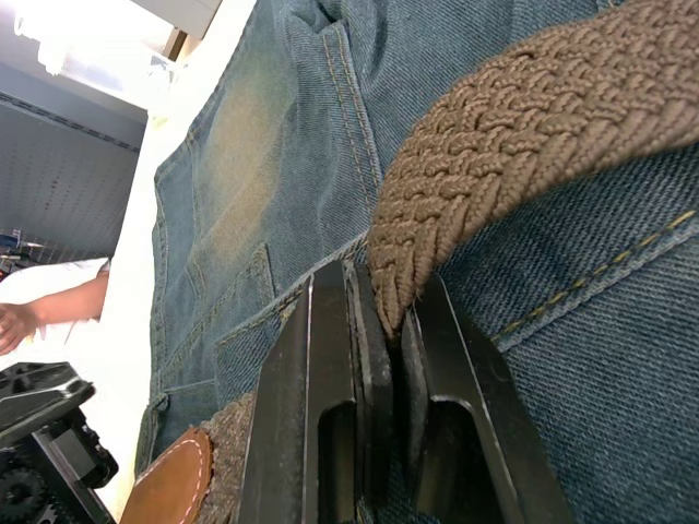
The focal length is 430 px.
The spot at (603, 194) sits 0.08 metres from the camera.
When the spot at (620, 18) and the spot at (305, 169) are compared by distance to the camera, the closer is the spot at (620, 18).
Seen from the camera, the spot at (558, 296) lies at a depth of 0.08 metres.
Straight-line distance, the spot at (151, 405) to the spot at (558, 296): 0.25 metres.
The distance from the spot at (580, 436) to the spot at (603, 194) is 0.04 metres.
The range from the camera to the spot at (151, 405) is 0.25 metres.
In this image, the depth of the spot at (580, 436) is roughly 0.07 metres.
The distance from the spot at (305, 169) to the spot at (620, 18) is 0.11 metres.
